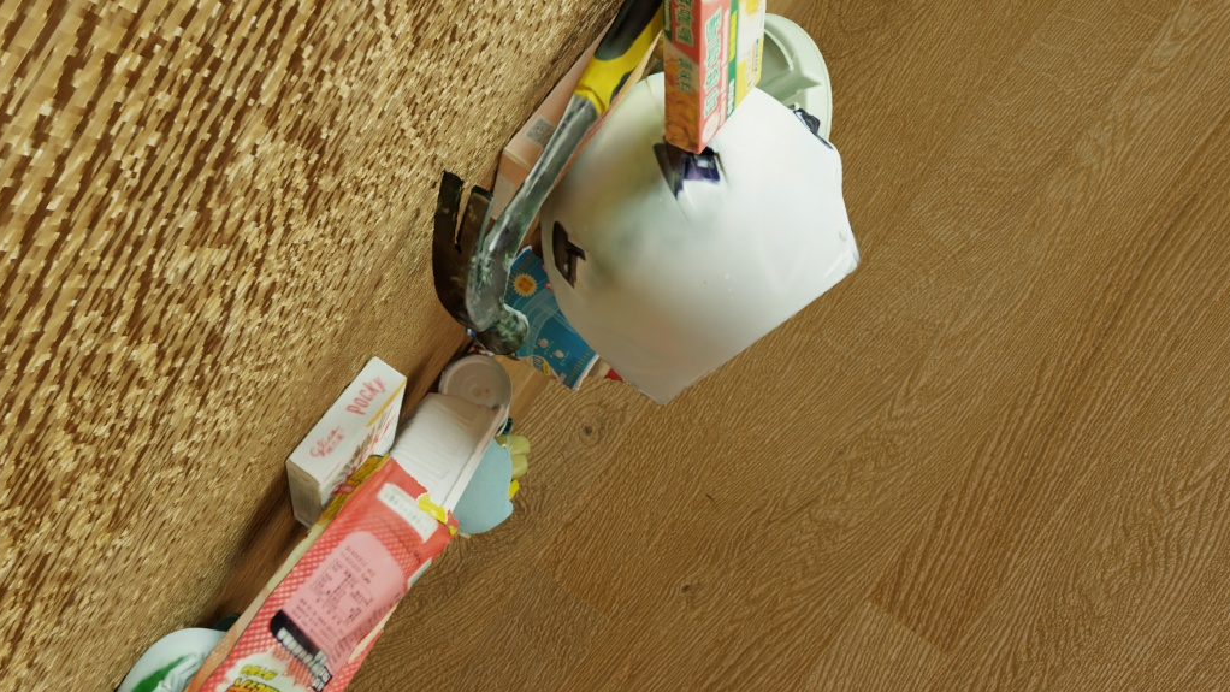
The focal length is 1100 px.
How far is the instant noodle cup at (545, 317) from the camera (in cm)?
97.7
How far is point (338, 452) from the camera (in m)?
0.711
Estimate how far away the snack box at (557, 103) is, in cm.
69.9
